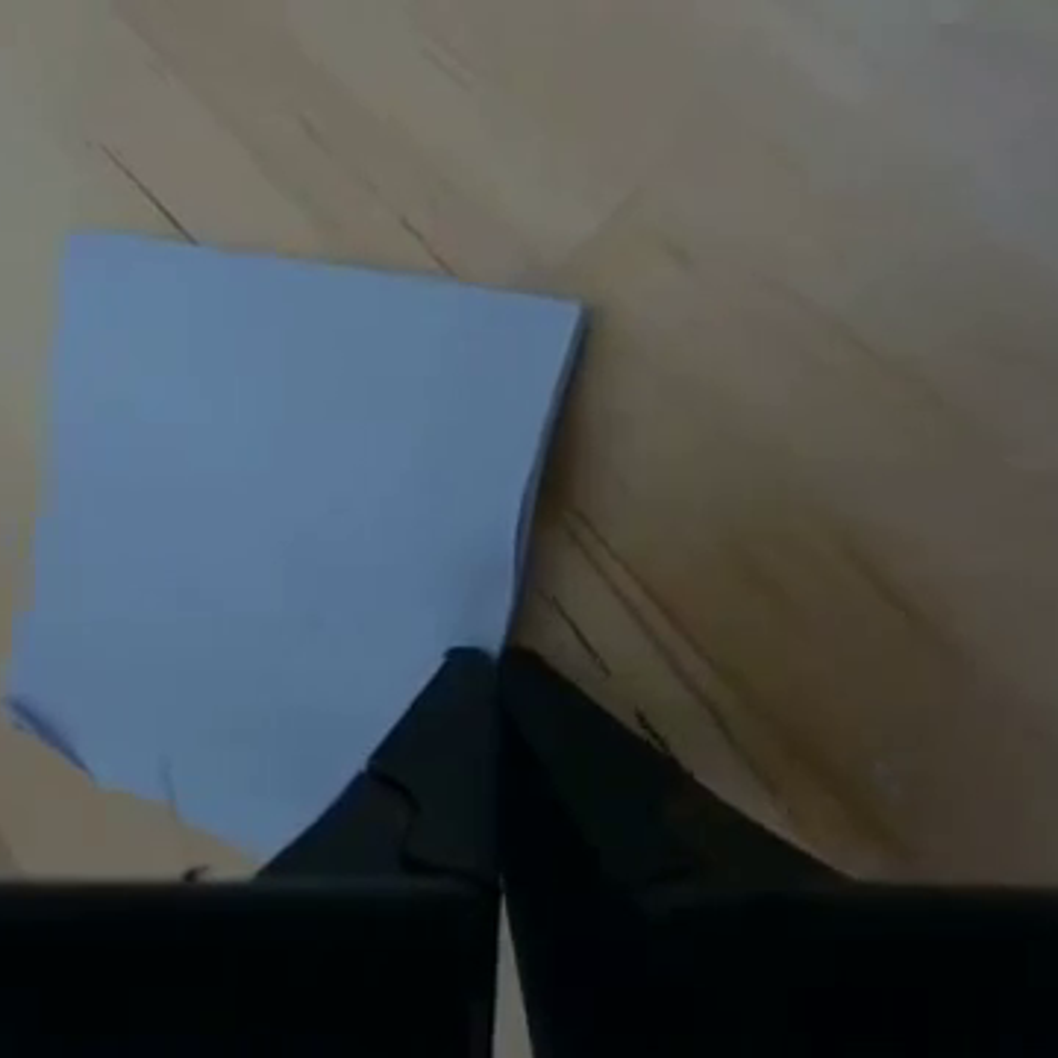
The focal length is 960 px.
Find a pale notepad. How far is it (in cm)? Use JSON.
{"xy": [304, 409], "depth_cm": 11.2}
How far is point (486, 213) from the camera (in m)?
0.102
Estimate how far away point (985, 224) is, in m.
0.081
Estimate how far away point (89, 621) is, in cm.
13.3
